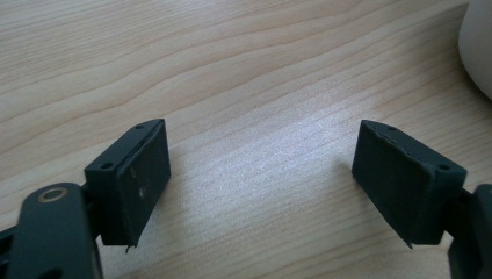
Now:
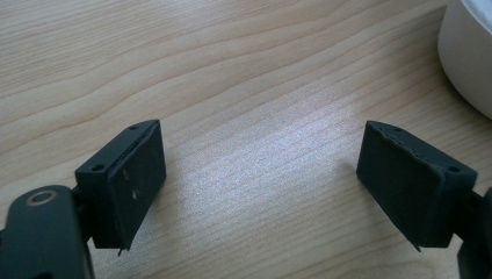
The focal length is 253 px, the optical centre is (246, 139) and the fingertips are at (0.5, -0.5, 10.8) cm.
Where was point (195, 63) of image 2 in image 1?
[219, 54]
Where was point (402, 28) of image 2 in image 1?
[422, 24]
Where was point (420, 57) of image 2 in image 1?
[440, 53]
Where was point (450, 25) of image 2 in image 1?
[471, 22]
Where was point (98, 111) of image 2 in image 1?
[126, 97]
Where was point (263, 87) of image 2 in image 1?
[285, 79]
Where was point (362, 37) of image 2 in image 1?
[383, 32]
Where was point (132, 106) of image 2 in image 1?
[159, 93]
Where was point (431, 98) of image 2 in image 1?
[450, 92]
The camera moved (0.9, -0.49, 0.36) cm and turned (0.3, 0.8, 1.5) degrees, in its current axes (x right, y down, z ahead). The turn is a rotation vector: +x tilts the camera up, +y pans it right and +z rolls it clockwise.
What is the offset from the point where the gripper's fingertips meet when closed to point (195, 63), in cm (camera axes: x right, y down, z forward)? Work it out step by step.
Match in image 1: (219, 54)
Lens distortion: small
Corrected for the turn = (219, 54) rotated by (-0.3, -0.8, -1.5) degrees = (213, 56)
Disparity in x = 213 - 195 = 18 px
Pixels from centre = 213 - 246 = -33 px
Depth = (focal length * move right - pixels from centre * move ahead) / disparity = (253 * 0.9 - (-33) * 0.36) / 18 = (227.7 - (-11.88)) / 18 = 239.58 / 18 = 13.3 cm
Right of the camera = (x - centre x) * depth / focal length = (195 - 246) * 13.3 / 253 = -2.7 cm
Down from the camera = (y - centre y) * depth / focal length = (63 - 139) * 13.3 / 253 = -4.0 cm
Offset = (right, down, depth) - fingertips = (-2.7, -4.0, 13.3) - (0.5, -0.5, 10.8) = (-3.2, -3.5, 2.5) cm
Would the fingertips close on that exact spot? no
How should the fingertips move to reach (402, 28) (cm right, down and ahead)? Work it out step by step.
Match in image 1: (422, 24)
Lens distortion: small, but the point shifts too little to triangulate reliably
Depth by eye ~ 14.2 cm
Right of the camera ~ 8.9 cm
Down from the camera ~ -6.3 cm
Offset = (right, down, depth) - fingertips = (8.9, -6.3, 14.2) - (0.5, -0.5, 10.8) = (8.4, -5.8, 3.4) cm
Would the fingertips close on that exact spot? no
